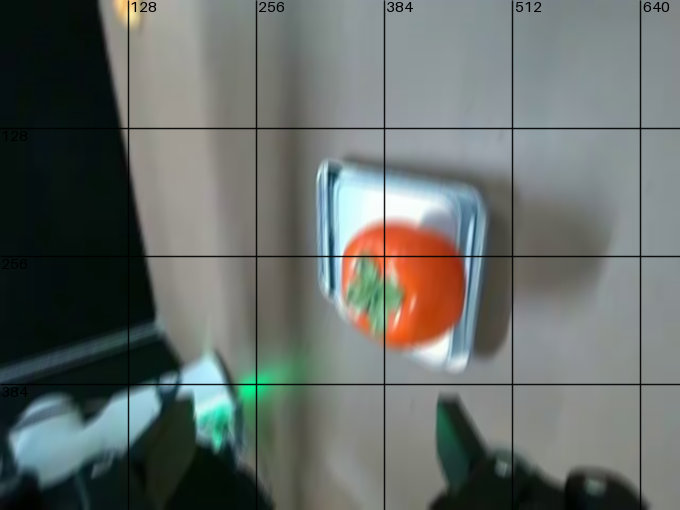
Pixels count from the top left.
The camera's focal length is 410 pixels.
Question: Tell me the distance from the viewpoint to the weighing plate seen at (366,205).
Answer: I'd say 0.346 metres.

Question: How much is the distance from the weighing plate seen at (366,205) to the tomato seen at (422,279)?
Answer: Looks like 0.123 metres.

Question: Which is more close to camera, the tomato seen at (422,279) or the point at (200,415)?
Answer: Looks like the tomato seen at (422,279).

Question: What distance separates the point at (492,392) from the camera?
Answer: It's 0.330 metres away.

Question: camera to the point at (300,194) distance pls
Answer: About 0.497 metres.

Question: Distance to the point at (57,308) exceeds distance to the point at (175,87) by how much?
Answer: Roughly 0.528 metres farther from the camera.

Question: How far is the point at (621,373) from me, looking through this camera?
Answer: Its depth is about 0.248 metres.

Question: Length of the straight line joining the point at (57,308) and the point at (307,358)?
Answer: Close to 1.110 metres.

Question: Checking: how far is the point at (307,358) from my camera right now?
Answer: The point at (307,358) sits about 0.580 metres away.

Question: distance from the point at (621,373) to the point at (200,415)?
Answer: I'd say 0.831 metres.

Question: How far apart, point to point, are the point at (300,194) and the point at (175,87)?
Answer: 0.445 metres or so.

